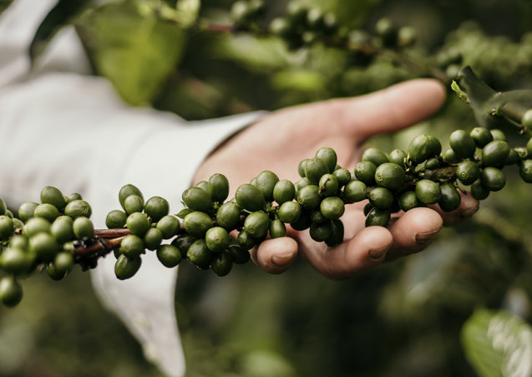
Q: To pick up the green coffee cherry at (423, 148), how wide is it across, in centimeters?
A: approx. 1.1 cm
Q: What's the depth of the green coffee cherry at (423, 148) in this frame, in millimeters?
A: approx. 285 mm
